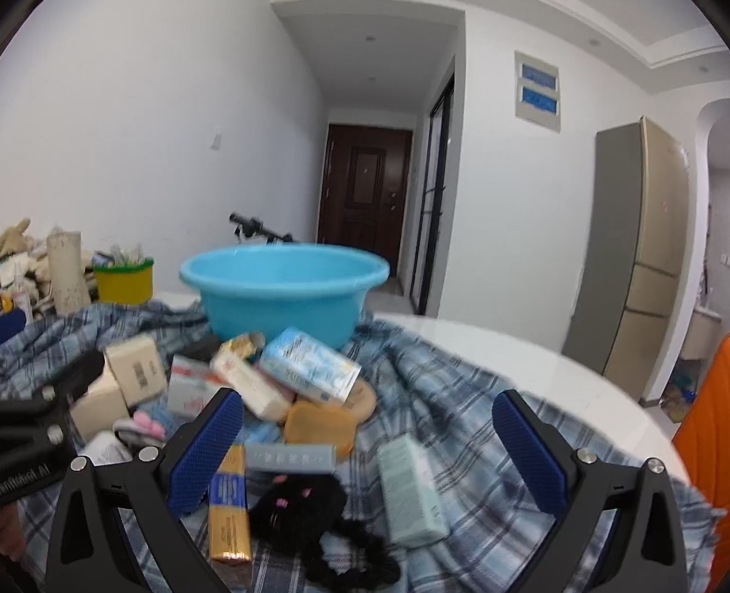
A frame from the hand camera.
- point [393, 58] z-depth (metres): 2.088
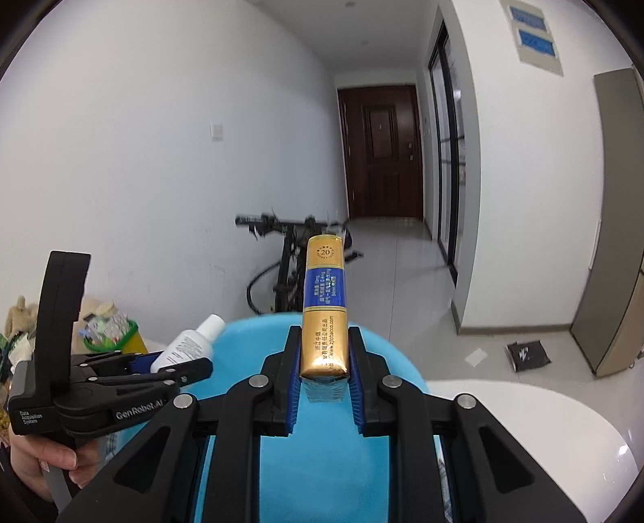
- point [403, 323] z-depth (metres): 1.573
